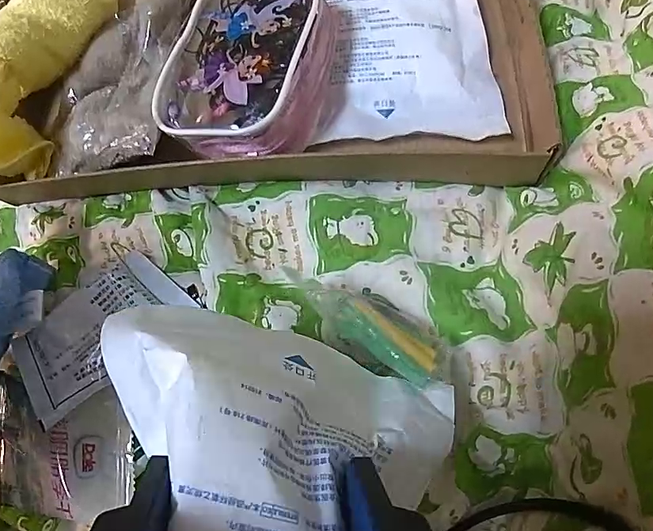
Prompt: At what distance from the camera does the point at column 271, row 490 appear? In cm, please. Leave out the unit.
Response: 9.2

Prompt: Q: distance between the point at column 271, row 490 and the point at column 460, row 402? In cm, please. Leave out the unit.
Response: 9.8

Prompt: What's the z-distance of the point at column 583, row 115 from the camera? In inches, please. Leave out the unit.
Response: 7.0

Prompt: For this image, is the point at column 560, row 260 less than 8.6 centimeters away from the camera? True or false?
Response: False

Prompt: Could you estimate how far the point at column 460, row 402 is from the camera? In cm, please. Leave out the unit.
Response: 16.9

